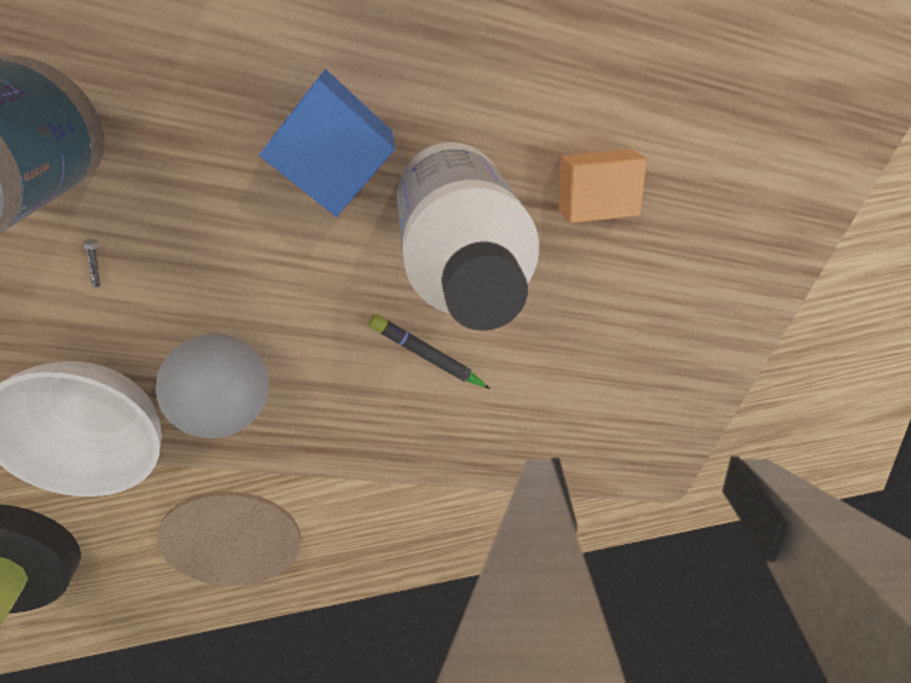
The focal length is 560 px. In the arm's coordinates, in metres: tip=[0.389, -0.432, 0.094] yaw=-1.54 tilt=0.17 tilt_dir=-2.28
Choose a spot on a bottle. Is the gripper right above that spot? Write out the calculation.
Bottle: pixel (466, 236)
Where the gripper would land: (491, 207)
Error right in the image ≈ -0.011 m
Error up in the image ≈ -0.007 m
Image right, in the arm's axes = (cos(yaw), sin(yaw)) = (cos(-1.54), sin(-1.54)) = (0.031, -1.000)
Image up, in the arm's axes = (-sin(yaw), cos(yaw)) = (1.000, 0.031)
Move = error right · image right + error up · image up = -0.011 · (0.031, -1.000) + (-0.007) · (1.000, 0.031) = (-0.007, 0.011) m
Goal = tip + move = (0.389, -0.432) + (-0.007, 0.011) = (0.382, -0.421) m
Distance to move = √((-0.007)² + 0.011²) = 0.013 m
Lined up (within 0.02 m)? 0.013 < 0.02, so yes
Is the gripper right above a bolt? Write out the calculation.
Bolt: pixel (93, 261)
Where the gripper would land: (491, 207)
Error right in the image ≈ -0.191 m
Error up in the image ≈ -0.044 m
Image right, in the arm's axes = (cos(yaw), sin(yaw)) = (cos(-1.54), sin(-1.54)) = (0.031, -1.000)
Image up, in the arm's axes = (-sin(yaw), cos(yaw)) = (1.000, 0.031)
Move = error right · image right + error up · image up = -0.191 · (0.031, -1.000) + (-0.044) · (1.000, 0.031) = (-0.050, 0.190) m
Goal = tip + move = (0.389, -0.432) + (-0.050, 0.190) = (0.339, -0.242) m
Distance to move = √((-0.050)² + 0.190²) = 0.196 m
Lined up (within 0.02 m)? 0.196 ≥ 0.02, so no
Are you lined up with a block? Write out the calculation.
Block: pixel (601, 185)
Where the gripper would land: (491, 207)
Error right in the image ≈ 0.068 m
Error up in the image ≈ -0.013 m (as if seen from straight overhead; perspective puts the point's pixel above the landing spot)
Image right, in the arm's axes = (cos(yaw), sin(yaw)) = (cos(-1.54), sin(-1.54)) = (0.031, -1.000)
Image up, in the arm's axes = (-sin(yaw), cos(yaw)) = (1.000, 0.031)
Move = error right · image right + error up · image up = 0.068 · (0.031, -1.000) + (-0.013) · (1.000, 0.031) = (-0.011, -0.068) m
Goal = tip + move = (0.389, -0.432) + (-0.011, -0.068) = (0.378, -0.500) m
Distance to move = √((-0.011)² + (-0.068)²) = 0.069 m
Lined up (within 0.02 m)? 0.069 ≥ 0.02, so no
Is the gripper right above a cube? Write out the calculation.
Cube: pixel (329, 144)
Where the gripper would land: (491, 207)
Error right in the image ≈ -0.062 m
Error up in the image ≈ 0.016 m
Image right, in the arm's axes = (cos(yaw), sin(yaw)) = (cos(-1.54), sin(-1.54)) = (0.031, -1.000)
Image up, in the arm's axes = (-sin(yaw), cos(yaw)) = (1.000, 0.031)
Move = error right · image right + error up · image up = -0.062 · (0.031, -1.000) + 0.016 · (1.000, 0.031) = (0.014, 0.062) m
Goal = tip + move = (0.389, -0.432) + (0.014, 0.062) = (0.403, -0.370) m
Distance to move = √(0.014² + 0.062²) = 0.064 m
Lined up (within 0.02 m)? 0.064 ≥ 0.02, so no
